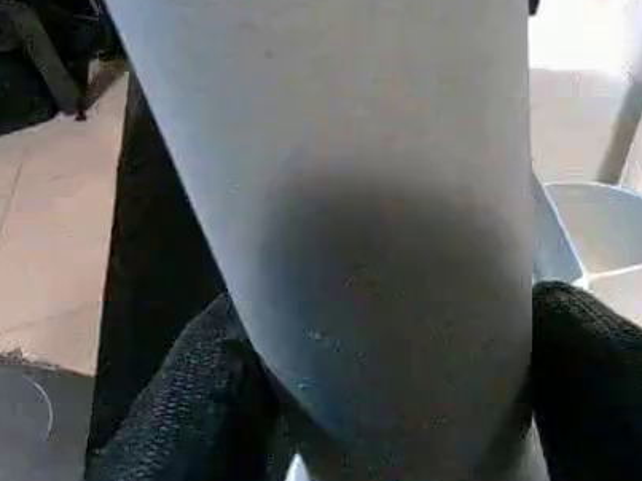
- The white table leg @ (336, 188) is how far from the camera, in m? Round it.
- roughly 0.06m
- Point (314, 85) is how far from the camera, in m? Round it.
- roughly 0.06m
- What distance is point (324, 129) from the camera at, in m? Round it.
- roughly 0.06m
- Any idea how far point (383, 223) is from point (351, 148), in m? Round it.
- roughly 0.01m
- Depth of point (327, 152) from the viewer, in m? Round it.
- roughly 0.06m
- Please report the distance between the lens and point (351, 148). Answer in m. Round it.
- roughly 0.06m
